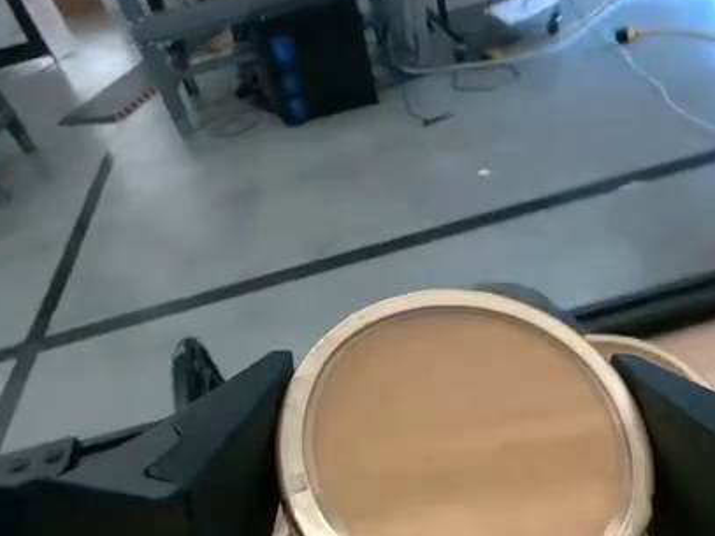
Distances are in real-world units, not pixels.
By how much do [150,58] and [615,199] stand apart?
238.6cm

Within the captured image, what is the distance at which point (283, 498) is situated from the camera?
8.4 centimetres

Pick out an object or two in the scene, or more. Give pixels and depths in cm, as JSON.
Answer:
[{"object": "tan-topped jar", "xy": [466, 438], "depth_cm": 9.3}]

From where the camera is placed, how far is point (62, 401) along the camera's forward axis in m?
1.74

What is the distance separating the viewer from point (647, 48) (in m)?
2.69

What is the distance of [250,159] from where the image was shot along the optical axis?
8.961 ft

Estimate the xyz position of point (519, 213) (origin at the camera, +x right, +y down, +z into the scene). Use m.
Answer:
(0.557, -0.187, 1.940)

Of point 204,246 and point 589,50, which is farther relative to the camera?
point 589,50

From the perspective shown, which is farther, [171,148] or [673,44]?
[171,148]

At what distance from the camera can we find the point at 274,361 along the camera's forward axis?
0.10m

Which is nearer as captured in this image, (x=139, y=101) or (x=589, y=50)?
(x=589, y=50)

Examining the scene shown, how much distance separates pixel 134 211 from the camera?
101.88 inches

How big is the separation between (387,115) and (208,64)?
1101 mm

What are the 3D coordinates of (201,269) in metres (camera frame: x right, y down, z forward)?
(-0.571, 0.008, 2.117)

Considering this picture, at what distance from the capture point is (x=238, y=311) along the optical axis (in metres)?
1.88

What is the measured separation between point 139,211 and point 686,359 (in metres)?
2.56

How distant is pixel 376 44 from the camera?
314.4cm

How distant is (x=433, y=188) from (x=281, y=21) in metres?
1.15
